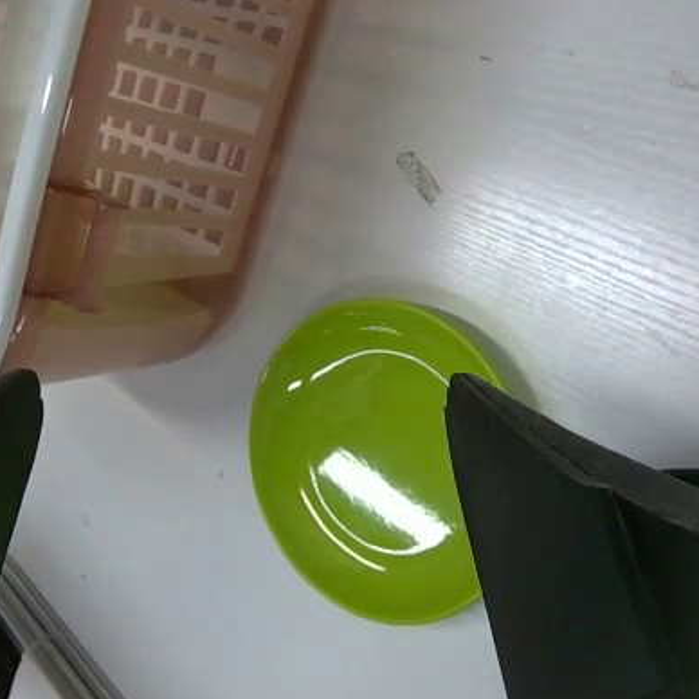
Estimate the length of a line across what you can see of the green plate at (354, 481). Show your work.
Actual span ~ 14.9 cm
Opposite edges: (356, 612), (383, 300)
Span in the image = sqrt((383 - 356)**2 + (612 - 300)**2) = 313 px
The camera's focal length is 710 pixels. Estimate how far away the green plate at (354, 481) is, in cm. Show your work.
Distance from the camera = focal length * actual span / span in the image = 710 * 14.9 / 313 = 33.8 cm
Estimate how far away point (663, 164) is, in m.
0.271
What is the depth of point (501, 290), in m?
0.311
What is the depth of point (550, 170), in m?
0.299
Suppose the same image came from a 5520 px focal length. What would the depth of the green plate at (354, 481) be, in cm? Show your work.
Distance from the camera = focal length * actual span / span in the image = 5520 * 14.9 / 313 = 262.8 cm
